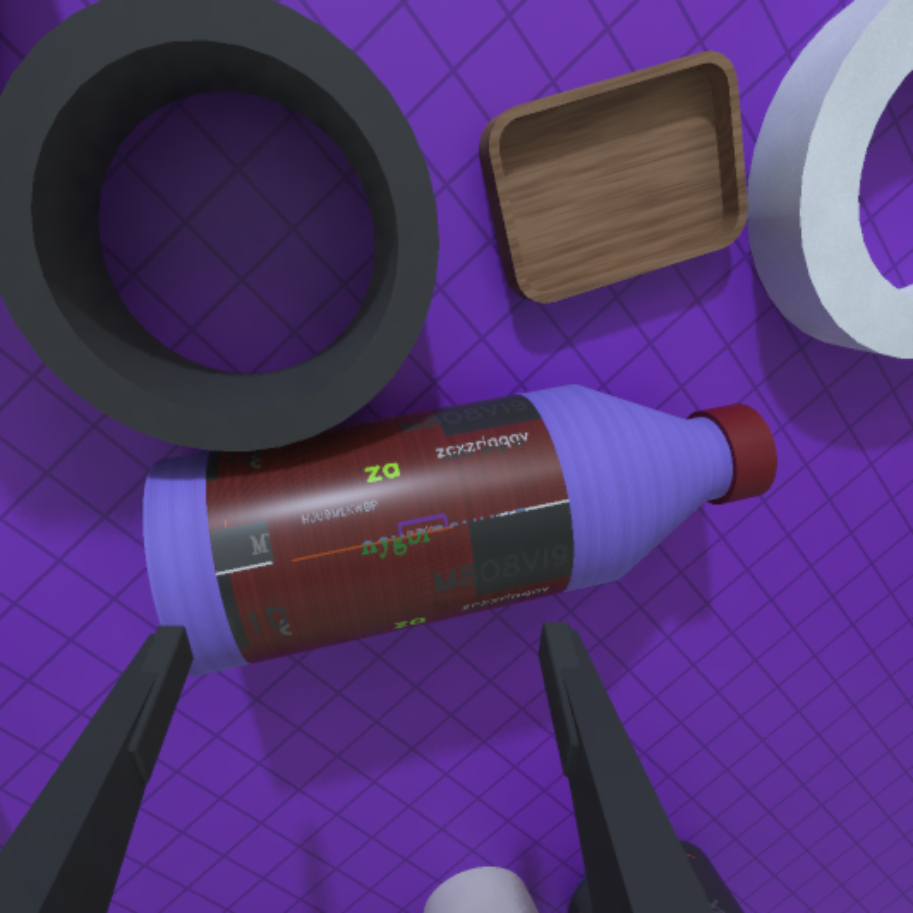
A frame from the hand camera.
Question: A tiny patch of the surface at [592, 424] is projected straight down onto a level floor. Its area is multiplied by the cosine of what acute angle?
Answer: Approximately 55°.

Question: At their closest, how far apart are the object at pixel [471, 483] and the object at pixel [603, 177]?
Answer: Approximately 2.6cm.

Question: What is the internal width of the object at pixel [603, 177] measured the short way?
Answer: Approximately 4.9cm.

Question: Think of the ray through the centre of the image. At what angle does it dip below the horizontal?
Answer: Approximately 67°.

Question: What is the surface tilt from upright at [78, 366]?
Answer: Approximately 90°.

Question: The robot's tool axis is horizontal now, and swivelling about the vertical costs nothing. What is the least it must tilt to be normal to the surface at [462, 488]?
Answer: Approximately 56°.

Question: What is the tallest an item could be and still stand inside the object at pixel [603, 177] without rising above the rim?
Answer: Approximately 0.8cm.

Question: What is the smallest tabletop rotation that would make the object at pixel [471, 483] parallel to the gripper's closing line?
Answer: Approximately 8°.

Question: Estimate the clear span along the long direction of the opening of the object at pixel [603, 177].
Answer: Approximately 7.0cm.

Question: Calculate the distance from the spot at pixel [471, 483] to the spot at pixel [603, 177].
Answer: Approximately 10.6cm.

